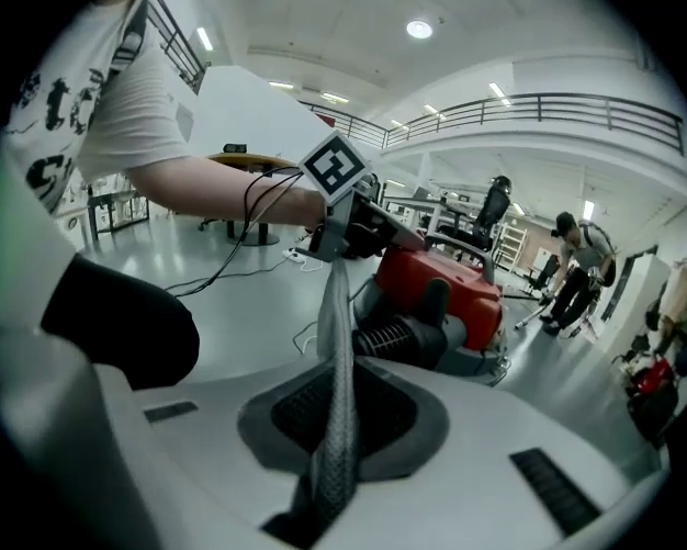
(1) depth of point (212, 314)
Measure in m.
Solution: ~0.623 m
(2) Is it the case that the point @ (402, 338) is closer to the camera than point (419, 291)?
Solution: yep
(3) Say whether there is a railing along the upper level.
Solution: Yes, there is.
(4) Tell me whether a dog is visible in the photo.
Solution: No, there's no dog.
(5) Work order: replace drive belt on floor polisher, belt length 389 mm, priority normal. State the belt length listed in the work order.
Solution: The listed belt length is 389 mm.
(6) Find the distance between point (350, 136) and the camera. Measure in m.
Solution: ~5.022 m
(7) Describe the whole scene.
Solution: A wide-angle view shows a large white indoor workspace with a shiny floor and a railed upper level. In the foreground, a person in a white printed T-shirt reaches toward a red and black machine, with a black-and-white square marker near their hand. Another person is bending forward in the background on the right, near tables and other equipment.
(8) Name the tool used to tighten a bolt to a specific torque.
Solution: A torque wrench.
